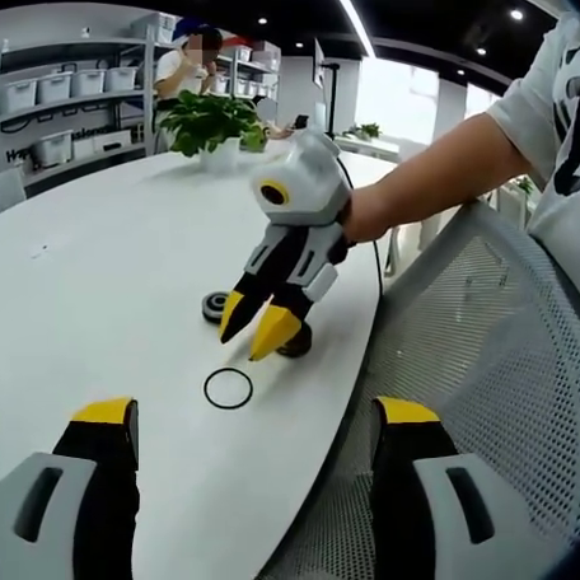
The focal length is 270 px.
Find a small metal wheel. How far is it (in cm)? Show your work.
Pixel: (300, 344)
Edges: (287, 356), (311, 332)
Span in pixels = sqrt((311 - 287)**2 + (356 - 332)**2) = 34 px
True span ~ 3.5 cm
Distance = focal length * true span / span in pixels = 270 * 3.5 / 34 = 27.8 cm
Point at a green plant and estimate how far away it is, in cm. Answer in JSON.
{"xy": [201, 121], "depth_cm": 75.1}
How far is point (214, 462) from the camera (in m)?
0.172
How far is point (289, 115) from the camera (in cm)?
478.5
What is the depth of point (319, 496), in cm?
16.1
